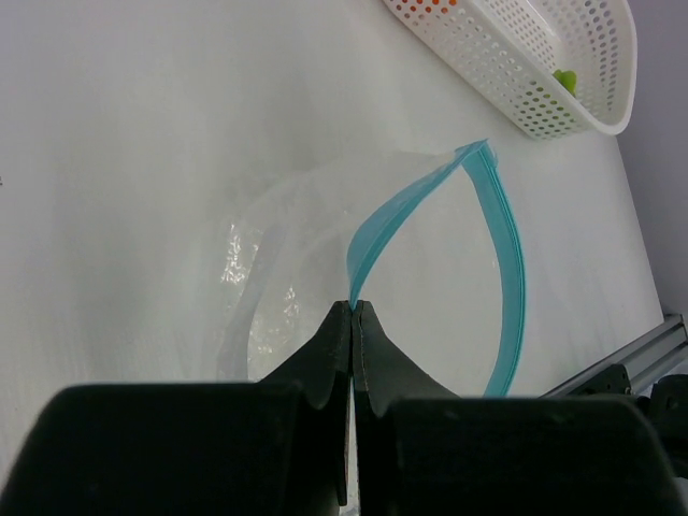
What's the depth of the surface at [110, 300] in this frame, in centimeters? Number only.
25.6
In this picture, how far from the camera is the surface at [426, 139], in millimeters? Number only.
419
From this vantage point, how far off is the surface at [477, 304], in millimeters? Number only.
422
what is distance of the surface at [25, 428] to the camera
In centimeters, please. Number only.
22.6
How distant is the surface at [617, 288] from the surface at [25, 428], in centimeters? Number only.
64.5
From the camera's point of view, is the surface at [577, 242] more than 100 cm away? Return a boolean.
False
